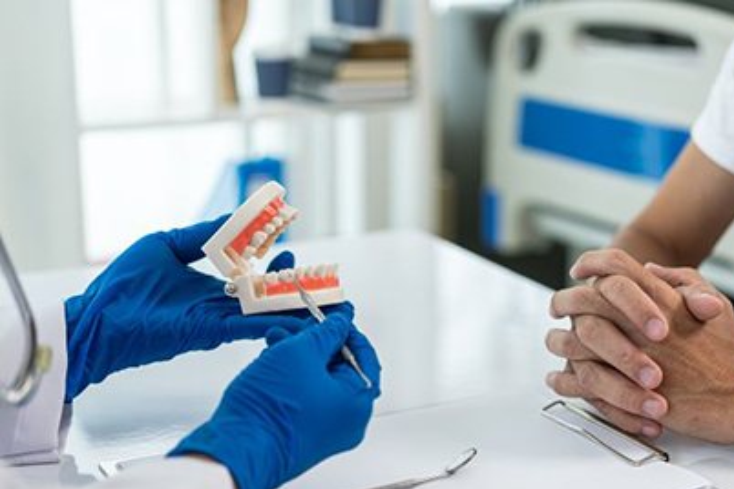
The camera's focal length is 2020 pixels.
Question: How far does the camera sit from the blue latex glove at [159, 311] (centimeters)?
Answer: Close to 123.9 centimeters.

